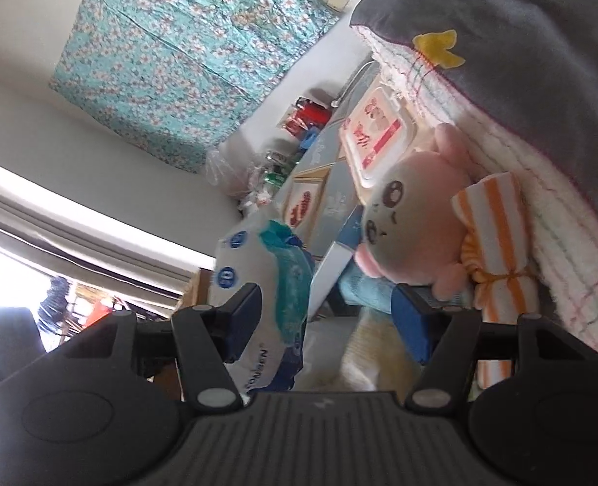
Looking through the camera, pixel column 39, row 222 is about 1.7 m away.
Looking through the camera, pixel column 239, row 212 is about 2.3 m away.
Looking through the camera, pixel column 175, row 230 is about 1.9 m away.
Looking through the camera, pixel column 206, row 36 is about 1.5 m away.
